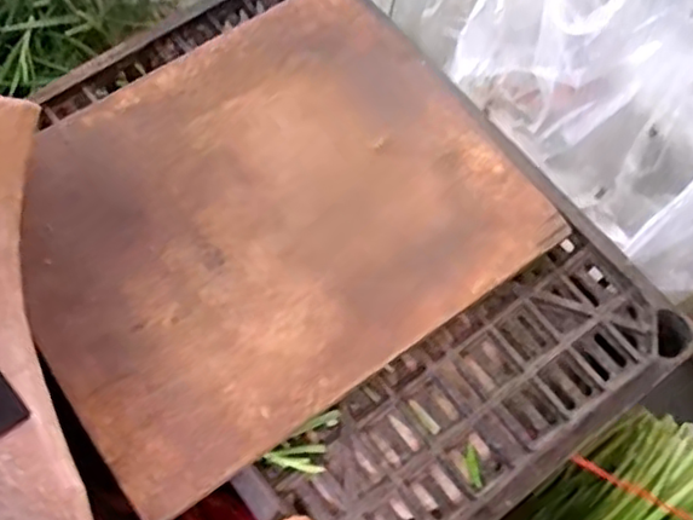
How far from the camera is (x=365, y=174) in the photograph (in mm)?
557

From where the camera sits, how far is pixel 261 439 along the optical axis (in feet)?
1.542

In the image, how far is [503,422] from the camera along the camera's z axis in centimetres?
51.1

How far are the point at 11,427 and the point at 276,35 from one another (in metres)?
0.371

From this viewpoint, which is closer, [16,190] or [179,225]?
[16,190]

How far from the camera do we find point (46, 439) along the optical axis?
37.8 cm

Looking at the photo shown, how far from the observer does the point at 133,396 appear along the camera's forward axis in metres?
0.472

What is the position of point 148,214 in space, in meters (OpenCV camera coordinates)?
(-0.145, -0.033, 0.529)

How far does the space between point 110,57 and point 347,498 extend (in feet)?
1.287

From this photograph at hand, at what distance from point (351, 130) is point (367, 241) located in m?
0.094

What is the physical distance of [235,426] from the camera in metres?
0.472

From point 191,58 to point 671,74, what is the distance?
43.0 cm

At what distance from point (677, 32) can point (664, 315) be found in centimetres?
28.0

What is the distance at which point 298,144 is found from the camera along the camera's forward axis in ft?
1.847

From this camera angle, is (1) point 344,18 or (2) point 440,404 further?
(1) point 344,18

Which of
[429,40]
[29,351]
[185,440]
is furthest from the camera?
[429,40]

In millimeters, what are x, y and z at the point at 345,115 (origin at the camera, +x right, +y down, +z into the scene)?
(-2, -110, 578)

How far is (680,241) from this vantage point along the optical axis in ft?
2.172

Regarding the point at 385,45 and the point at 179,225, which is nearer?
the point at 179,225

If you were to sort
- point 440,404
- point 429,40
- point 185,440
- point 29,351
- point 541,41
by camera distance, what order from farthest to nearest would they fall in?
point 429,40 → point 541,41 → point 440,404 → point 185,440 → point 29,351

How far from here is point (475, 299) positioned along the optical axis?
529mm

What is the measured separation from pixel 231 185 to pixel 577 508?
371 millimetres

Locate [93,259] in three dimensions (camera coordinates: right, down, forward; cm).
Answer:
(-17.8, 0.0, 50.6)
